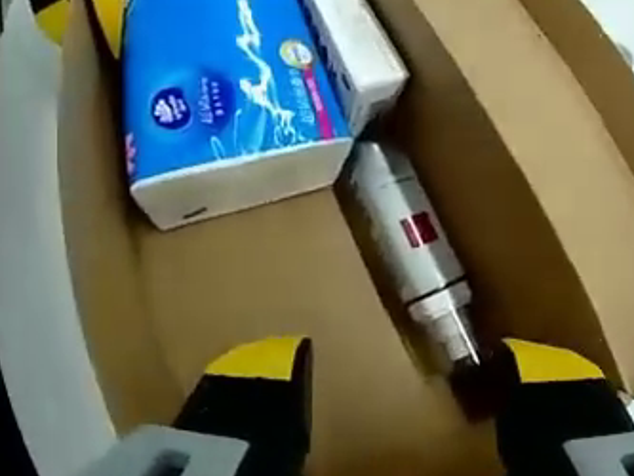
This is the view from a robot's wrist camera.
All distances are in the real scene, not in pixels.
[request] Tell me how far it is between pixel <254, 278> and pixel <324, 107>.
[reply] 88 mm
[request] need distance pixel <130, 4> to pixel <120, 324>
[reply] 155 mm
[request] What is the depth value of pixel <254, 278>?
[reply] 196 mm
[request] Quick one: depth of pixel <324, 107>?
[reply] 166 mm
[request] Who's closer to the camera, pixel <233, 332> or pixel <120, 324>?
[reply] pixel <120, 324>
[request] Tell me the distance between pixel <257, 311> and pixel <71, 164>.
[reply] 107 mm
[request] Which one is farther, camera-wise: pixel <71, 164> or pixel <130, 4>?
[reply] pixel <130, 4>
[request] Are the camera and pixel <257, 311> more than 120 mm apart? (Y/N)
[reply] Y
